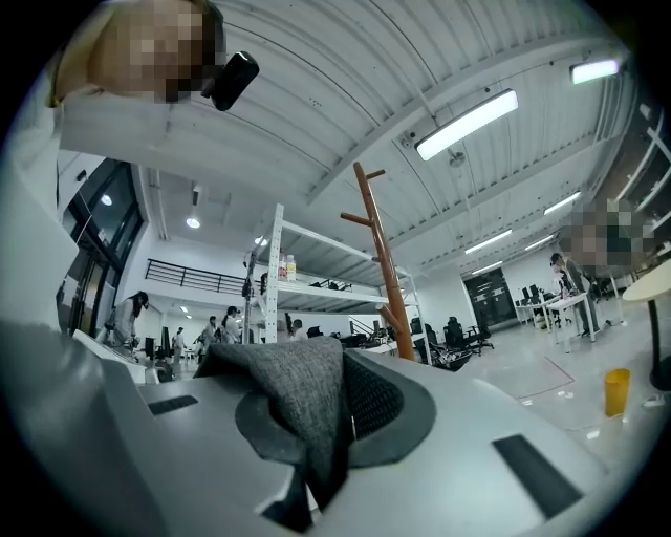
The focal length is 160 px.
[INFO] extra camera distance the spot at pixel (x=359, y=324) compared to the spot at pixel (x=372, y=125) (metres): 4.2
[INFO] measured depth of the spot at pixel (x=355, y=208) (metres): 2.3
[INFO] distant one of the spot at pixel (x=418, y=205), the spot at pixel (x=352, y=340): spot at pixel (x=418, y=205)
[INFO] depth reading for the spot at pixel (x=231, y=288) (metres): 4.4
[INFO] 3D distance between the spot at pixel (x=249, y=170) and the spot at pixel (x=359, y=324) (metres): 5.4
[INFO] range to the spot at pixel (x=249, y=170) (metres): 1.5
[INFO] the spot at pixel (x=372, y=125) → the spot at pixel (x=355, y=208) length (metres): 1.2
